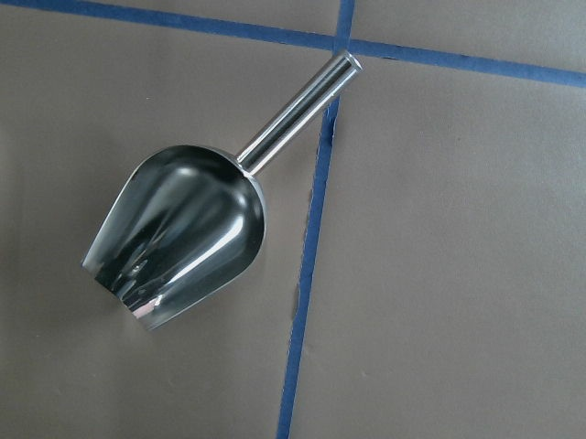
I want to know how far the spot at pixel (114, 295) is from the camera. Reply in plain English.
It's about 33.0 cm away.
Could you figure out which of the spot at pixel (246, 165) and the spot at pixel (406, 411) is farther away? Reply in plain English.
The spot at pixel (406, 411), it's more distant.
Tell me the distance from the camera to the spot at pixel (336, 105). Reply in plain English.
That's 30.9 cm.
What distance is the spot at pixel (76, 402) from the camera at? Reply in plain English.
Approximately 34.2 cm.
